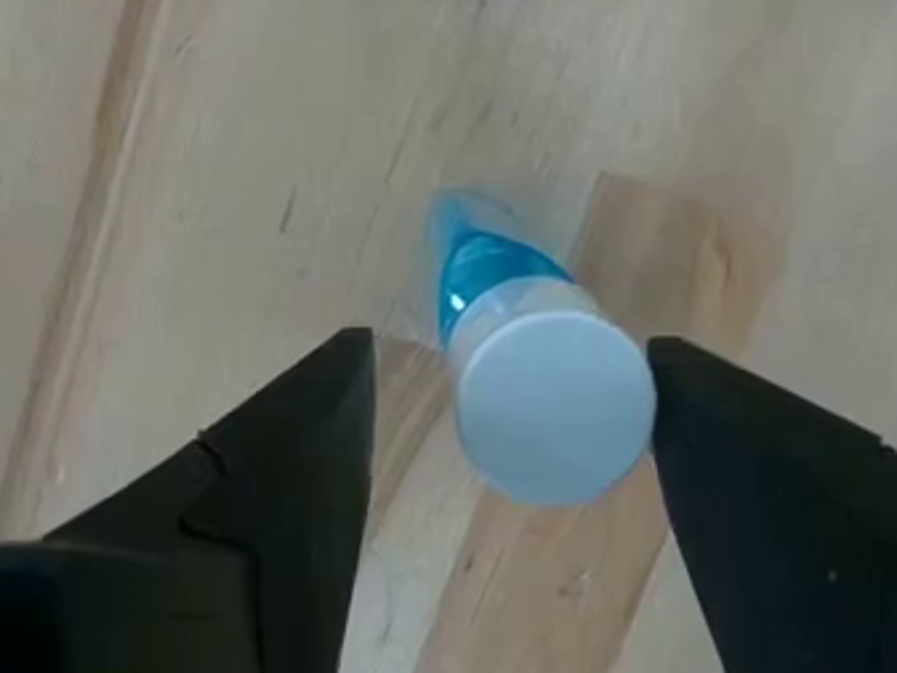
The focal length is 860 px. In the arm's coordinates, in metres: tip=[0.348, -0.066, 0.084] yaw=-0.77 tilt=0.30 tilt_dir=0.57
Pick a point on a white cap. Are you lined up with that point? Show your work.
White cap: pixel (552, 371)
Spot straight below the gripper: (513, 369)
Gap right in the image ~ 0.001 m
Gap up in the image ~ 0.005 m
Image right, in the arm's axes = (cos(yaw), sin(yaw)) = (cos(-0.77), sin(-0.77)) = (0.718, -0.696)
Image up, in the arm's axes = (-sin(yaw), cos(yaw)) = (0.696, 0.718)
Move = gap right * image right + gap up * image up = 0.001 * (0.718, -0.696) + 0.005 * (0.696, 0.718) = (0.004, 0.003) m
Goal = tip + move = (0.348, -0.066) + (0.004, 0.003) = (0.352, -0.063) m
Length of the move = sqrt(0.004**2 + 0.003**2) = 0.005 m
Lined up (within 0.02 m)? 0.005 < 0.02, so yes
